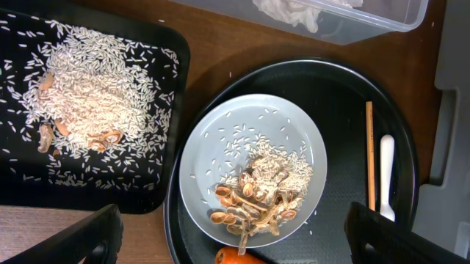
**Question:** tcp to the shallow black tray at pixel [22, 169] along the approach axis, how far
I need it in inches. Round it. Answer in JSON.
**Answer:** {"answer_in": 5}

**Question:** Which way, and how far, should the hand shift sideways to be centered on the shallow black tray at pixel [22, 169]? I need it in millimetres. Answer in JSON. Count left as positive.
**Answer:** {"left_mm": 216}

